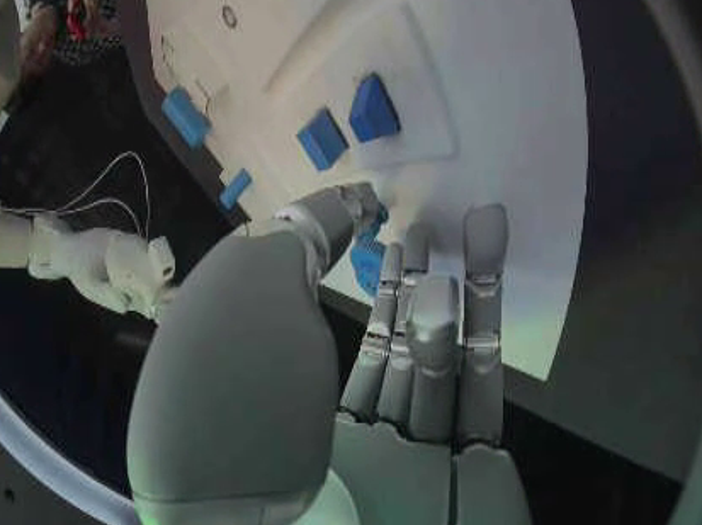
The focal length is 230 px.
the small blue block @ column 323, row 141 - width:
0.020 metres.
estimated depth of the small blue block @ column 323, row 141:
0.109 metres.
